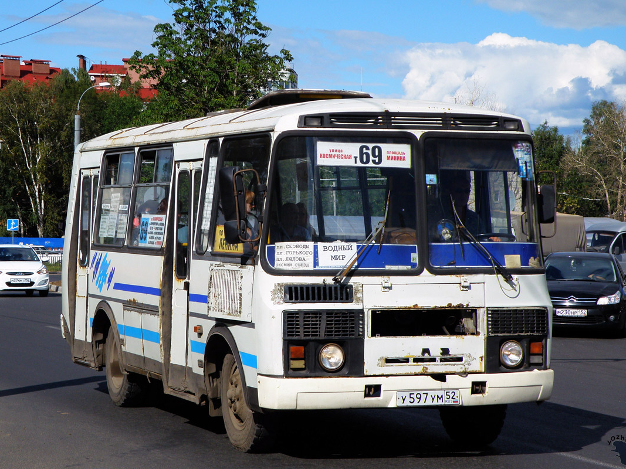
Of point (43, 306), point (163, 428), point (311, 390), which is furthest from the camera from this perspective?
point (43, 306)

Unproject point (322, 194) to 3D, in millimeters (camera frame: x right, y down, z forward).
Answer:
(66, -278, 6293)

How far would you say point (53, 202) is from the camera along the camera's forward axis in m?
75.8

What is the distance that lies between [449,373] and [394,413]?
2.46 meters

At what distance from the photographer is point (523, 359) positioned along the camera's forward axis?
648 centimetres

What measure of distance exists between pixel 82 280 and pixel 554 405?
17.6 ft

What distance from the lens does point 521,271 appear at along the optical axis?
21.6 ft

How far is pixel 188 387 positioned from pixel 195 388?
0.57 feet

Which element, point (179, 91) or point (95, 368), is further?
point (179, 91)

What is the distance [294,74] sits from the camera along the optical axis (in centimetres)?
2648

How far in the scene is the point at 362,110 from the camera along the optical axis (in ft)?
21.4

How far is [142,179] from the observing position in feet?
29.3

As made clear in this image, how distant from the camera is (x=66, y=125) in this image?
7177cm

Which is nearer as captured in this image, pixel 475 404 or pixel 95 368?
pixel 475 404

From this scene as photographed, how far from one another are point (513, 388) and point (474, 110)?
2.11 meters

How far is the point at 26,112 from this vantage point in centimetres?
7026

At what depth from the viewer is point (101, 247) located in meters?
9.77

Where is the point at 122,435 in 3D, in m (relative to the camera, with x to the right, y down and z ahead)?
(-1.64, 1.74, 7.73)

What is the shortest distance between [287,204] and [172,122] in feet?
10.6

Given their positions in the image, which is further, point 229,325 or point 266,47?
point 266,47

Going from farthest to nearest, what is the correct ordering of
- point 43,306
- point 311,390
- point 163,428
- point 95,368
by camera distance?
point 43,306
point 95,368
point 163,428
point 311,390

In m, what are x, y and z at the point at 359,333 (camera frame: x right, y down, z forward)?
(0.32, 0.69, 6.21)

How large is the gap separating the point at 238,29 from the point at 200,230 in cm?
1952
